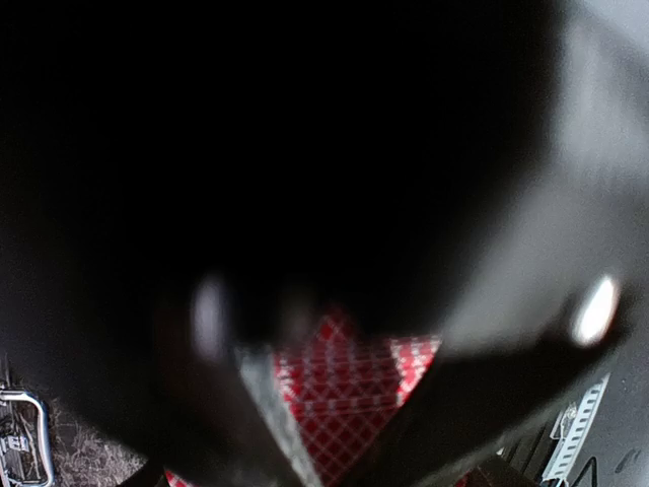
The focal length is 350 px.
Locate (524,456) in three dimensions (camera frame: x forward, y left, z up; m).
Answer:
(0.251, -0.202, -0.204)

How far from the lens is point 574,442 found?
0.844ft

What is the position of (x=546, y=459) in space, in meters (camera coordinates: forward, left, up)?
(0.256, -0.237, -0.220)

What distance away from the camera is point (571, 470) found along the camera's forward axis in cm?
25.9

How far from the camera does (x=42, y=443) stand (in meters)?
0.185

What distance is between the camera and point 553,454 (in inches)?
10.07

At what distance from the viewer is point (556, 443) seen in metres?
0.256

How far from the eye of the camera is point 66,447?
197 mm

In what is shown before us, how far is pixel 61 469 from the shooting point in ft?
0.642

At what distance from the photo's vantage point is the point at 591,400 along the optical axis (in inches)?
10.14

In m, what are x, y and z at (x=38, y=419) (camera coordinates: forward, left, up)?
(0.187, 0.217, -0.136)

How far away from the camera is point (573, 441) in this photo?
0.257m
